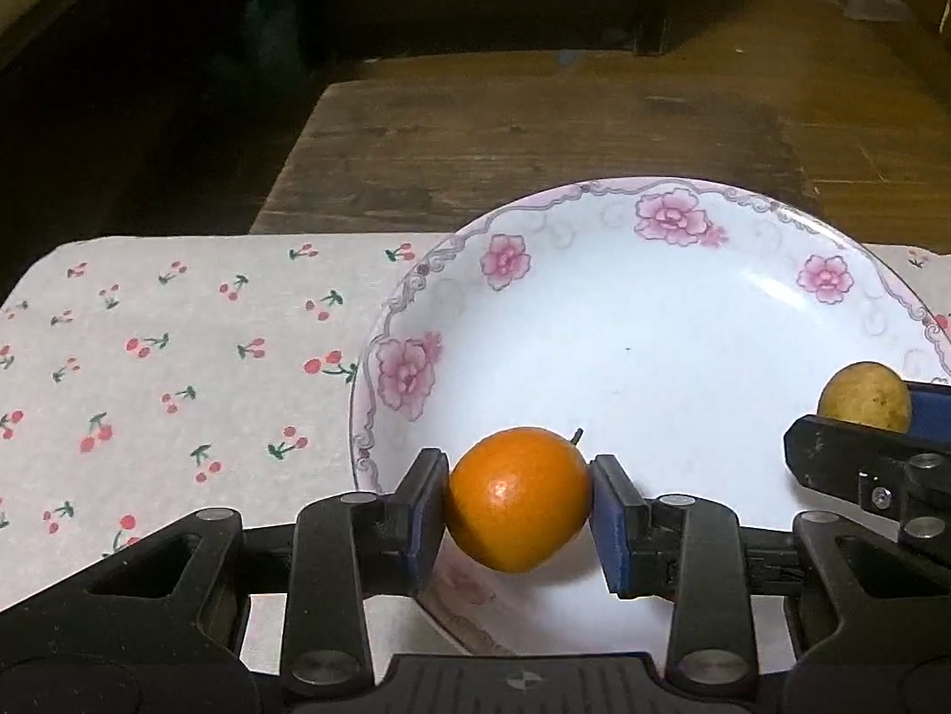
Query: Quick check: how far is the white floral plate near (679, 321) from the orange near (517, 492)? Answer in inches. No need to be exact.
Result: around 4 inches
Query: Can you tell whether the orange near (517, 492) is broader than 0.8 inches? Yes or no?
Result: yes
